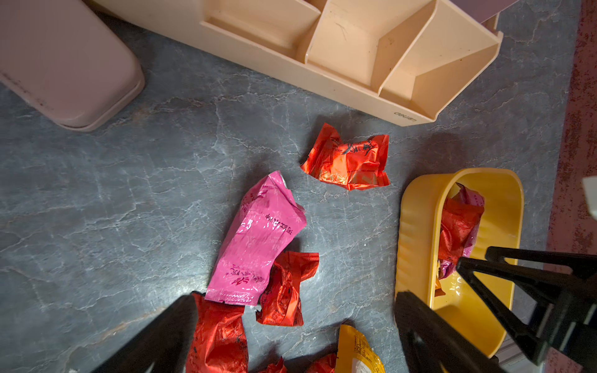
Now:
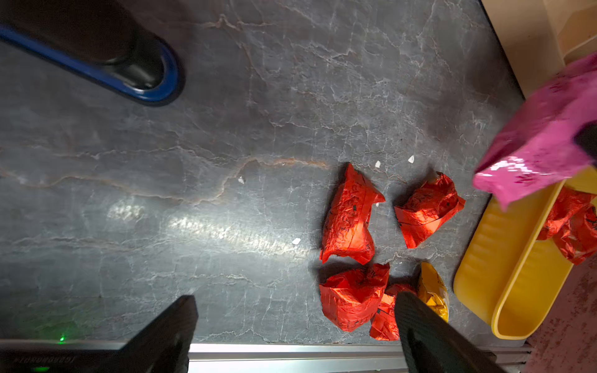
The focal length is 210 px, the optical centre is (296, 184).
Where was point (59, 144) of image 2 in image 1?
out of view
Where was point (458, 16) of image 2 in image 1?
[255, 102]
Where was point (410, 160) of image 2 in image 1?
hidden
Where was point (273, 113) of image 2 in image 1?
[76, 301]
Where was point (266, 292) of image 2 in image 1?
out of view
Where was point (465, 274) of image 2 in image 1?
hidden
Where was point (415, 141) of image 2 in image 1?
hidden
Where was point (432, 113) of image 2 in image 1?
hidden
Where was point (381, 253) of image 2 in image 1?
[283, 343]
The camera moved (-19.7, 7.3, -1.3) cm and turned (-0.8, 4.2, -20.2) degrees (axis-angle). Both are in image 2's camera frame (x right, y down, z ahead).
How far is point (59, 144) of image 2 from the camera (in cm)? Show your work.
Same point in image 1: out of view, so can't triangulate
Depth ≈ 13.0 cm
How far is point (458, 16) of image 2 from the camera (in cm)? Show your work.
Same point in image 1: (255, 102)
Lens distortion: small, but non-square pixels can throw off triangulation
Depth ≈ 22.0 cm
